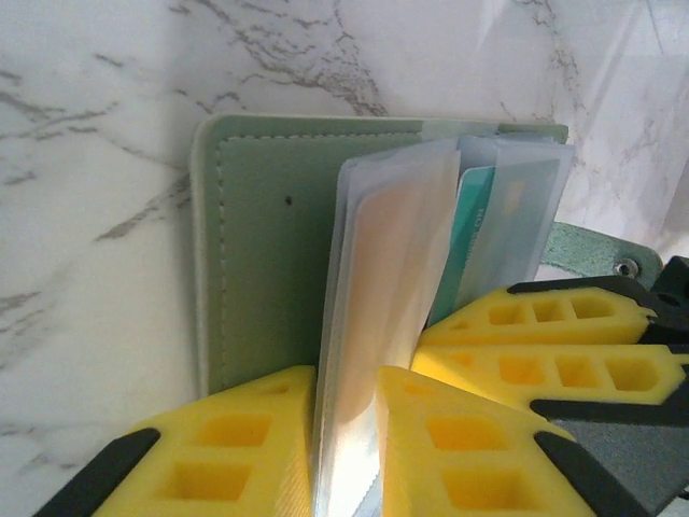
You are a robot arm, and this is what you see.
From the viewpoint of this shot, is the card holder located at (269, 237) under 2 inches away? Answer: no
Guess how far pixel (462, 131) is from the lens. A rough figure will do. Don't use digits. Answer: five inches
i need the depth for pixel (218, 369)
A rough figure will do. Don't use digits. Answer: three inches
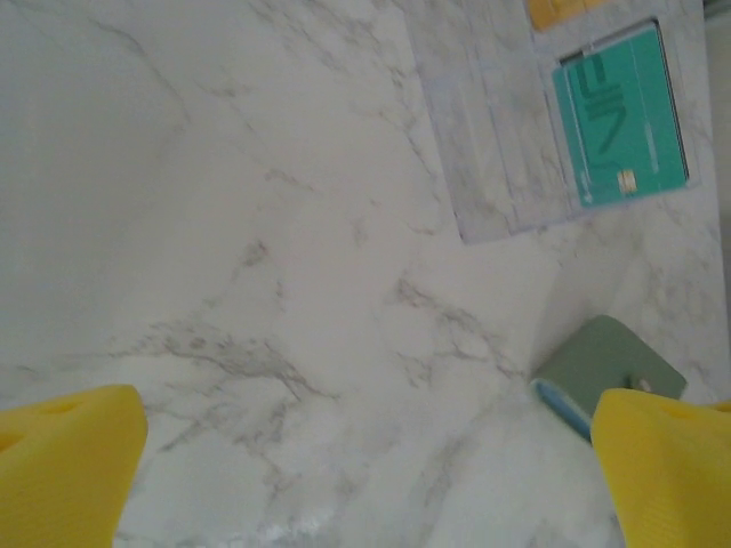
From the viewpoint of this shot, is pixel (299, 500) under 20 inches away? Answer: yes
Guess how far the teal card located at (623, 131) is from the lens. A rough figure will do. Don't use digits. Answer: ten inches
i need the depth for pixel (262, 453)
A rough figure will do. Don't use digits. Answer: seven inches
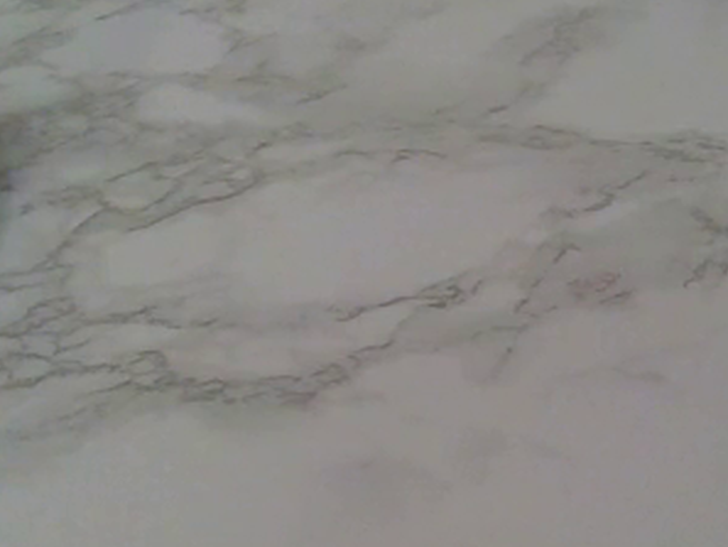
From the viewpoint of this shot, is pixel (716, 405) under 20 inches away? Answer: yes
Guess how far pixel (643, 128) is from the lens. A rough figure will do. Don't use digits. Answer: eleven inches
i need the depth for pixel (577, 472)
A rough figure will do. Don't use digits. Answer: eight inches
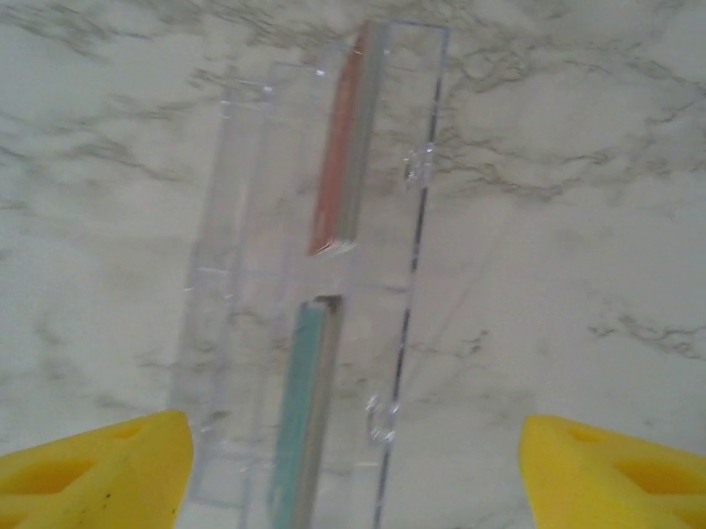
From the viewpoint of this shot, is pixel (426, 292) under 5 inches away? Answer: no
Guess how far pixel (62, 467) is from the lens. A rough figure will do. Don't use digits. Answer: three inches
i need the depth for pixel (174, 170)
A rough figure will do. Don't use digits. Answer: ten inches
